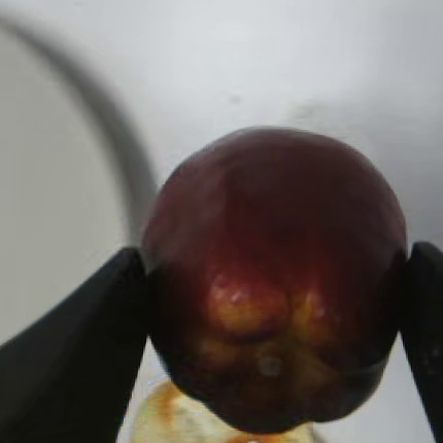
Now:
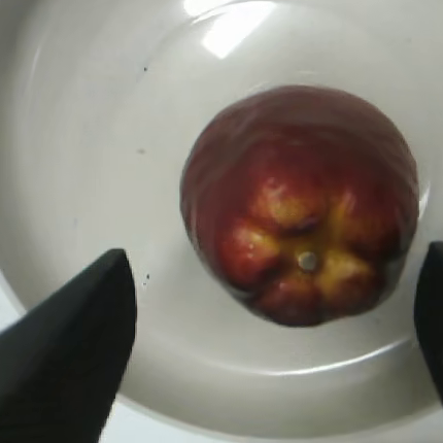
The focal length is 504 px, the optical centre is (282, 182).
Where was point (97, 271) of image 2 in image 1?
on the gripper
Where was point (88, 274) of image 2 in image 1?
on the gripper
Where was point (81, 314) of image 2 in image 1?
on the gripper
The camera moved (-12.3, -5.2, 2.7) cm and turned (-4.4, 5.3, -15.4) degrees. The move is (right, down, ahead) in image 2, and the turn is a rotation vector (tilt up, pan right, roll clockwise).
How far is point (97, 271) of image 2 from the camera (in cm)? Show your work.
In image 1: it moves with the camera, so can't triangulate
Depth by eye ≈ 10.3 cm
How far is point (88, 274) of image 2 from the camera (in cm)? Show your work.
In image 1: it moves with the camera, so can't triangulate
Depth by eye ≈ 10.2 cm
